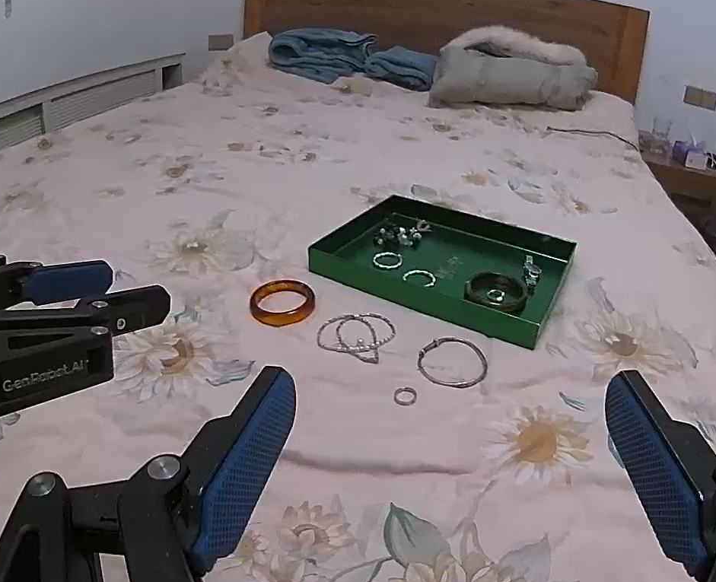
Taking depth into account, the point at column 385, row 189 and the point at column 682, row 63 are 65.1 inches apart.
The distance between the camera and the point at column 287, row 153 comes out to 39.6 inches.
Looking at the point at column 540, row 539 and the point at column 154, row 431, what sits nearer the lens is the point at column 540, row 539.
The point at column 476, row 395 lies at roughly 16.5 inches from the camera.
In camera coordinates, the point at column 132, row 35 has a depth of 74.3 inches.
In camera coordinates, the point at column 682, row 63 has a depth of 58.1 inches.
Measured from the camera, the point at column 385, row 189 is 32.9 inches away.
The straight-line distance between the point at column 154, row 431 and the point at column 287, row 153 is 29.8 inches.
